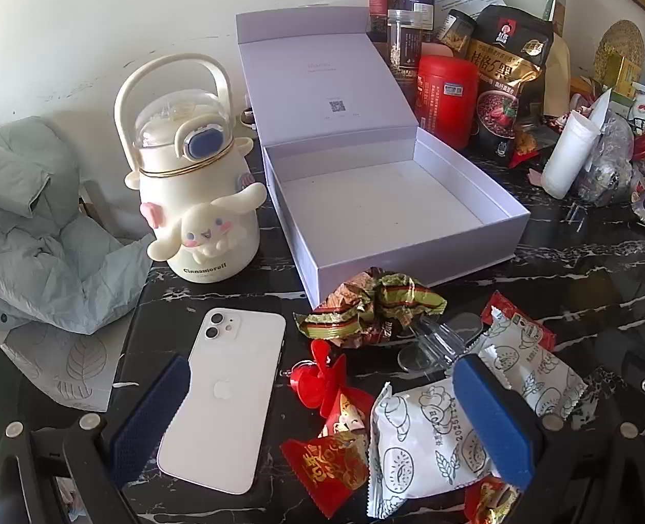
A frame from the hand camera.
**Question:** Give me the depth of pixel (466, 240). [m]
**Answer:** 0.249 m.

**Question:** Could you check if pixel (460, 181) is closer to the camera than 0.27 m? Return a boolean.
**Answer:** False

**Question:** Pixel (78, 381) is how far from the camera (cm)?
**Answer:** 46.3 cm.

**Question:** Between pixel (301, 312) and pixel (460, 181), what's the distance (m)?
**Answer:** 0.254 m.

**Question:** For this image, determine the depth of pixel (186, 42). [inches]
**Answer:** 19.6 in.

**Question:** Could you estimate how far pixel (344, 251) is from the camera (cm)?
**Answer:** 31.1 cm.

